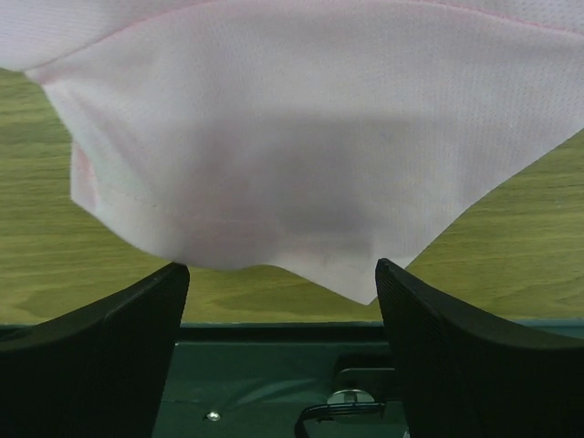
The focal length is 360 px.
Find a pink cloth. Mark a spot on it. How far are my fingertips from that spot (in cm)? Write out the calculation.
Where the fingertips would meet: at (279, 268), depth ~ 14.9 cm
Pink cloth: at (308, 137), depth ~ 12.9 cm
Ahead = object depth - fingertip depth = 12.9 - 14.9 = -2.0 cm
Right of the fingertips ~ 1.1 cm
Down from the fingertips ~ -5.0 cm
Straight-line distance = sqrt(ahead**2 + right**2 + down**2) = sqrt((-2.0)**2 + 1.1**2 + (-5.0)**2) = 5.5 cm
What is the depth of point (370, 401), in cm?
23.0
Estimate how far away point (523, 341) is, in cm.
6.4
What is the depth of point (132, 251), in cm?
16.4
